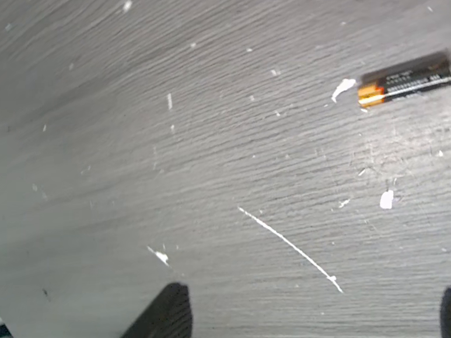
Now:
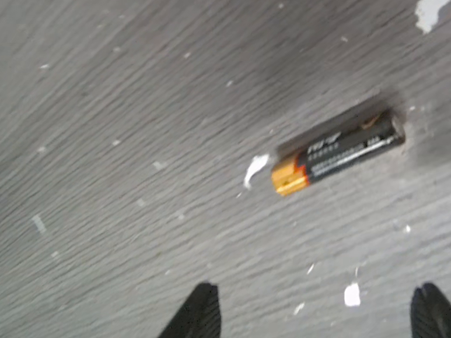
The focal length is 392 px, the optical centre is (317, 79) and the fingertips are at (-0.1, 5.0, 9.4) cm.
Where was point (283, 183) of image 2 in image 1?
[365, 97]
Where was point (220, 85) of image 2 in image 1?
[336, 23]
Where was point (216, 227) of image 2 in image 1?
[302, 127]
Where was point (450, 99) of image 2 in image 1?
out of view
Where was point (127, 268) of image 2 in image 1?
[223, 148]
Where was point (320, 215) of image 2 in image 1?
[380, 132]
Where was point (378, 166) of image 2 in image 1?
[430, 102]
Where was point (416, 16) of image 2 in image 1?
out of view
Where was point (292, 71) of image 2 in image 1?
[388, 23]
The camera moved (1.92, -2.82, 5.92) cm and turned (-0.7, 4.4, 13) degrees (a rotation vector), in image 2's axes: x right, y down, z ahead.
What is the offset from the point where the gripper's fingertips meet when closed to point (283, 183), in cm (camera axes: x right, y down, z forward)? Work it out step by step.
In image 1: (365, 97)
Lens distortion: small
With the camera's turn undone = (365, 97) rotated by (0.7, -4.4, -13) degrees = (337, 84)
Disparity in y = 84 - 183 = -99 px
Pixels from centre = 84 - 79 = 5 px
Depth = (focal length · move down - pixels from centre · move ahead) / disparity = (392 · (-2.82) - 5 · 5.92) / (-99) = (-1105.44 - 29.6) / (-99) = -1135.04 / (-99) = 11.5 cm
Right of the camera ≈ -1.0 cm
Down from the camera ≈ 2.9 cm
Offset = (right, down, depth) - fingertips = (-1.0, 2.9, 11.5) - (-0.1, 5.0, 9.4) = (-0.9, -2.1, 2.1) cm
Between the fingers? no
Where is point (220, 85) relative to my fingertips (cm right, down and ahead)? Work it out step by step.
In image 1: (336, 23)
Lens distortion: small
With the camera's turn undone = (336, 23) rotated by (0.7, -4.4, -13) degrees = (292, 19)
Disparity in x = 292 - 220 = 72 px
Pixels from centre = 292 - 317 = -25 px
Depth = (focal length · move right - pixels from centre · move ahead) / disparity = (392 · 1.92 - (-25) · 5.92) / 72 = (752.64 - (-148)) / 72 = 900.64 / 72 = 12.5 cm
Right of the camera = (x - centre x) · depth / focal length = (220 - 317) · 12.5 / 392 = -3.1 cm
Down from the camera = (y - centre y) · depth / focal length = (85 - 79) · 12.5 / 392 = 0.2 cm
Offset = (right, down, depth) - fingertips = (-3.1, 0.2, 12.5) - (-0.1, 5.0, 9.4) = (-3.0, -4.8, 3.1) cm
Between the fingers? no
